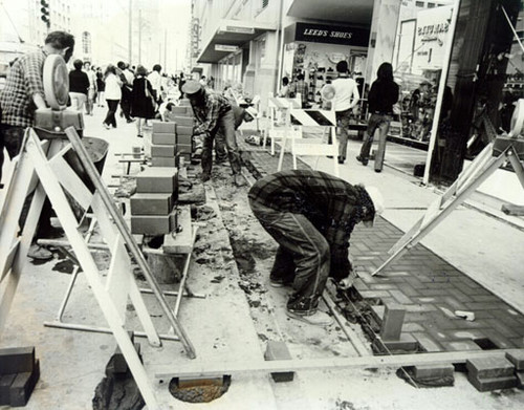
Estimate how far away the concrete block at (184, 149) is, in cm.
827.3
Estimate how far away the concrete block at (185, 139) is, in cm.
826.6
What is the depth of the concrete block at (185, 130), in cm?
816.4
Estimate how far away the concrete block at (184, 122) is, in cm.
821.9
